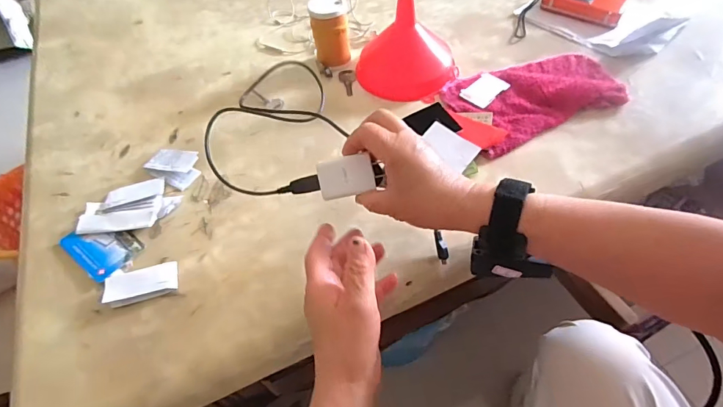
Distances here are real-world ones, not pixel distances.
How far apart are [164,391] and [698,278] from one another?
421 millimetres

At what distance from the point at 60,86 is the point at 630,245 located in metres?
0.761

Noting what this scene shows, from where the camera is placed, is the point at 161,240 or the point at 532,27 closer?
the point at 161,240

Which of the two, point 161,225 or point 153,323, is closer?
point 153,323

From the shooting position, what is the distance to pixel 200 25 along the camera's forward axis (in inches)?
28.48

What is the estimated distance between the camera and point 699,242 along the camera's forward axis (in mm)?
257

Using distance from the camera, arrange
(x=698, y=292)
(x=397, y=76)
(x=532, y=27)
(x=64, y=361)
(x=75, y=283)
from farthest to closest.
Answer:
1. (x=532, y=27)
2. (x=397, y=76)
3. (x=75, y=283)
4. (x=64, y=361)
5. (x=698, y=292)

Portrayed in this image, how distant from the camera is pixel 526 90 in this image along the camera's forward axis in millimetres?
537

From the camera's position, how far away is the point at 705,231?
25.3 centimetres

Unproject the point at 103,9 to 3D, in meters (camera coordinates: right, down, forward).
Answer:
(-0.475, -0.358, 0.786)

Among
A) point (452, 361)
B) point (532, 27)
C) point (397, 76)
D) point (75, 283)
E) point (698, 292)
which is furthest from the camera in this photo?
point (452, 361)

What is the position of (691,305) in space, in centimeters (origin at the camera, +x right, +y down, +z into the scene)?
(21.5, 6.7, 26.8)

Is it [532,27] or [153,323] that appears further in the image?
[532,27]

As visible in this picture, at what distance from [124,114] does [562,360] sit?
2.091ft

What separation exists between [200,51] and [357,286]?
0.539 metres

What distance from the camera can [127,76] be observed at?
0.649 meters

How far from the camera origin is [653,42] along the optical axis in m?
0.596

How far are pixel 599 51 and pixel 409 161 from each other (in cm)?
44.7

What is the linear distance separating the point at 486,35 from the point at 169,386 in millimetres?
616

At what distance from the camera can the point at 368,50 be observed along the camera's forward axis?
58.3cm

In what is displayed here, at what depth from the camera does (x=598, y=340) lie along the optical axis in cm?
41.7

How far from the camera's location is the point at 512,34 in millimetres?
637

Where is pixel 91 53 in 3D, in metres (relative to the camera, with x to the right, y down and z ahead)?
(-0.437, -0.243, 0.693)
